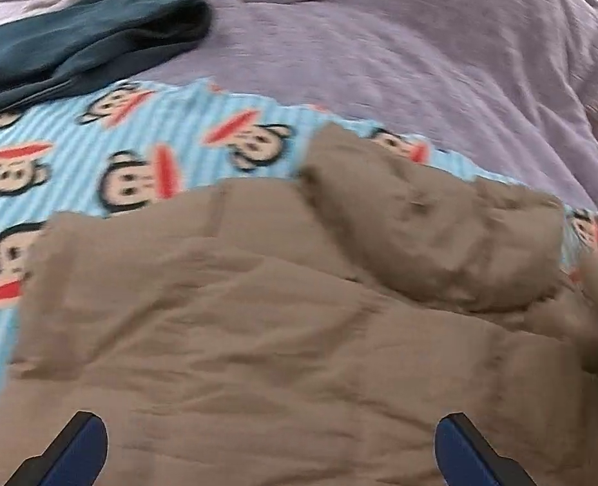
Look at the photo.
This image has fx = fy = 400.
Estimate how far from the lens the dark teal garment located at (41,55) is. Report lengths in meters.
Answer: Roughly 0.36 m
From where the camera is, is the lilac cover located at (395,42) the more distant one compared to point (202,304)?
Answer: Yes
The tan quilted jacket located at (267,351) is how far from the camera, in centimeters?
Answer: Roughly 20 cm
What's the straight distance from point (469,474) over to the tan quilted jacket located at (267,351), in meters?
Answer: Roughly 0.13 m
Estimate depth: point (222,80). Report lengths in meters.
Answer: Roughly 0.41 m
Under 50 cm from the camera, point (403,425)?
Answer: Yes
